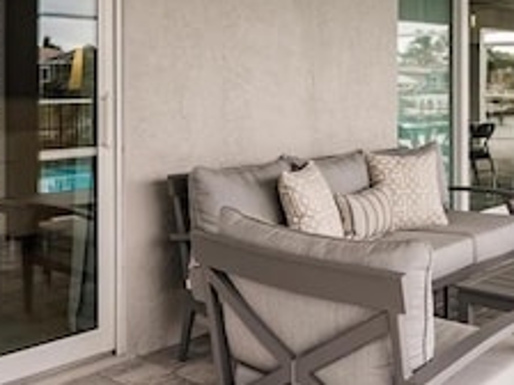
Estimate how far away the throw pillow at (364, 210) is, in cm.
415.6
